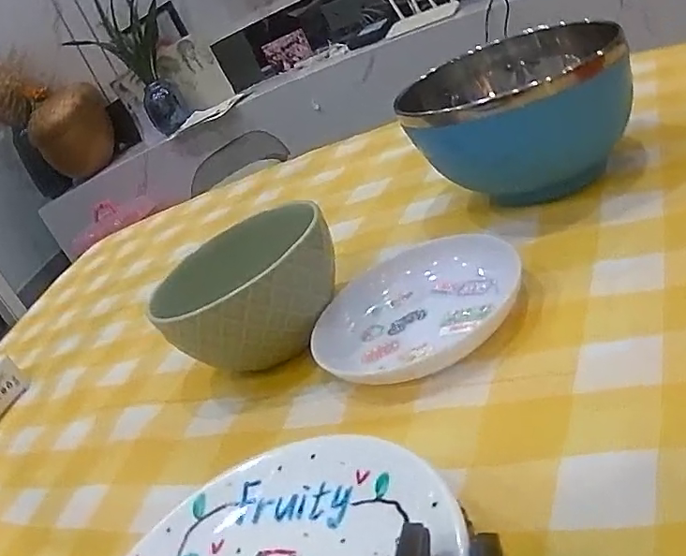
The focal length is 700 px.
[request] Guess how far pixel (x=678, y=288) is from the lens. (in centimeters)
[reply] 23.4
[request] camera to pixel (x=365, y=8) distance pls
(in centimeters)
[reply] 185.5
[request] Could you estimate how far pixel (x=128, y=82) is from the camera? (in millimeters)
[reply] 2184
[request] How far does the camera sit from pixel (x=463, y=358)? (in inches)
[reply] 10.3
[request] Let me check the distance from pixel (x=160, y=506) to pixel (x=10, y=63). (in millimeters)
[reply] 2560
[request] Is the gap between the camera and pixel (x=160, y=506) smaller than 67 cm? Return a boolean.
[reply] True
